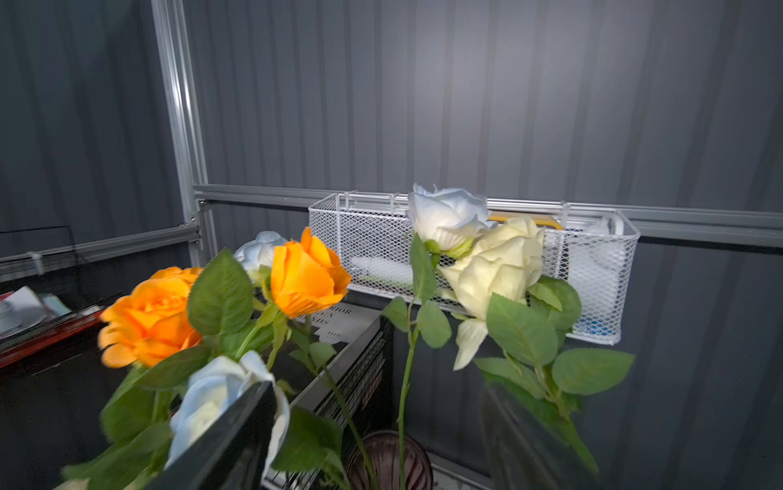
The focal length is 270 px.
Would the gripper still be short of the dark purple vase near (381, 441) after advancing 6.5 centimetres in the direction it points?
Yes.
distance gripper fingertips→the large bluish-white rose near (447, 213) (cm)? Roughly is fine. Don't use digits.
Fifteen centimetres.
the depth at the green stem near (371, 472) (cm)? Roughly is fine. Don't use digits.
Thirty centimetres.
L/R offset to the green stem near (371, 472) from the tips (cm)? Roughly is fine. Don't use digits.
Left by one centimetre.
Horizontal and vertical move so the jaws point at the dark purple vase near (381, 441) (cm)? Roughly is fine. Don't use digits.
Right by zero centimetres, down by twenty-six centimetres.
